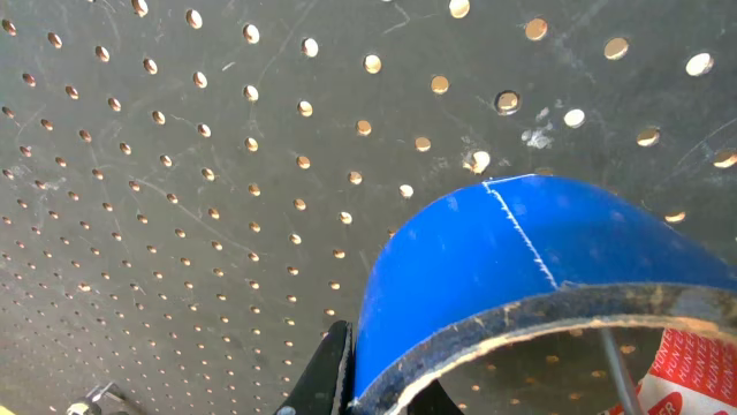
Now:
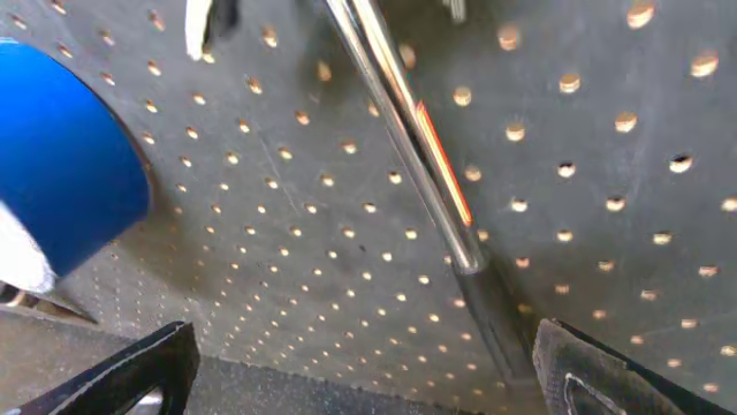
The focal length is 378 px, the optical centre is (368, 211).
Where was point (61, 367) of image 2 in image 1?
out of view
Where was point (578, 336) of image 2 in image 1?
on the gripper
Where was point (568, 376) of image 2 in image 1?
on the gripper
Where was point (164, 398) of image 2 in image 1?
on the gripper
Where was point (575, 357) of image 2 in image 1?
on the gripper
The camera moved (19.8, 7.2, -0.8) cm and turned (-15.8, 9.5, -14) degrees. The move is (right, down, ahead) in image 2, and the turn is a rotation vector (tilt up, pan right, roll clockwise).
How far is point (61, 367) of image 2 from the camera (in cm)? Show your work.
In image 1: out of view, so can't triangulate
Depth ≈ 35.9 cm
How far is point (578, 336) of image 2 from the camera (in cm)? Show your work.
In image 1: it moves with the camera, so can't triangulate
Depth ≈ 8.7 cm
